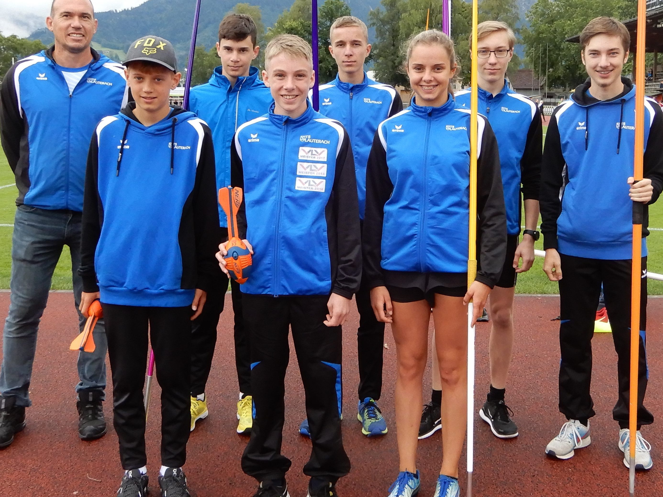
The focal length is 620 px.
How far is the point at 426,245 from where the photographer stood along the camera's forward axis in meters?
2.79

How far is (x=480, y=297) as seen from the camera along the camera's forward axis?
2.72 meters

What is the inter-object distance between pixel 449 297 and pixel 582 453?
1.35 metres

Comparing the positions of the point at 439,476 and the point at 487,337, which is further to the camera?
the point at 487,337

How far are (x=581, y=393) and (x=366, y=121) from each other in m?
1.94

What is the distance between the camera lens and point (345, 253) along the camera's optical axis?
9.29ft

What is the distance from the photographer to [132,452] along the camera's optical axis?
295 cm

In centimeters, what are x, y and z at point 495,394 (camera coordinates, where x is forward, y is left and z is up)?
(372, -98, -87)

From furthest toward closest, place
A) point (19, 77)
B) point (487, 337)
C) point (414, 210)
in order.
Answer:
point (487, 337) → point (19, 77) → point (414, 210)

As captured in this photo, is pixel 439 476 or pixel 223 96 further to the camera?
pixel 223 96

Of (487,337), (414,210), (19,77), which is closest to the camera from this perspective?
(414,210)

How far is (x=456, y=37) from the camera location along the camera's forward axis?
39844mm

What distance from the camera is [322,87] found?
389 centimetres

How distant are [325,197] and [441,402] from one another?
3.73 ft

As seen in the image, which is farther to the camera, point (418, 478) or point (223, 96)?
point (223, 96)

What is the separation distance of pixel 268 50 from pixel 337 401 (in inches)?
66.8

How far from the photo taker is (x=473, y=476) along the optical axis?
126 inches

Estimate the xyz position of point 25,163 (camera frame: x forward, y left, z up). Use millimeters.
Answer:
(3412, 1680, 467)

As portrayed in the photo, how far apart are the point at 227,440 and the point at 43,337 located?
8.31 feet

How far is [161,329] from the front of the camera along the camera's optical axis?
9.55 feet

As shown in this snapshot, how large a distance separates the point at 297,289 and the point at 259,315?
0.73ft

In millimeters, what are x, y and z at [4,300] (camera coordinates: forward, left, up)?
(6457, 3395, -535)

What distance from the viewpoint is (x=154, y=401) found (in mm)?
4078
